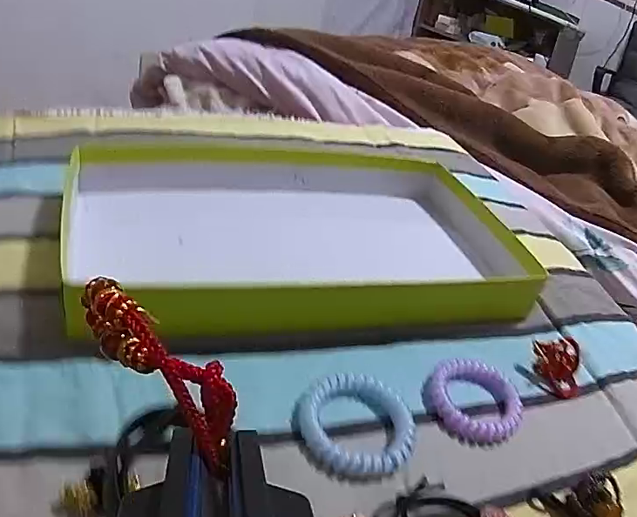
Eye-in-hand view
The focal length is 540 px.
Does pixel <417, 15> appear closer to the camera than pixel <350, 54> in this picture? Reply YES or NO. NO
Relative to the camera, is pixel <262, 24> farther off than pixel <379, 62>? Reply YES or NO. YES
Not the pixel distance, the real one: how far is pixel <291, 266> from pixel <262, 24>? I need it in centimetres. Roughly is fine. about 162 cm
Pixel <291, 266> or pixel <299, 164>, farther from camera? pixel <299, 164>
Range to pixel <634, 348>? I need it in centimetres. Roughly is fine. about 34 cm
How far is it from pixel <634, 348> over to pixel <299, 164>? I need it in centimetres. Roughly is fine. about 28 cm
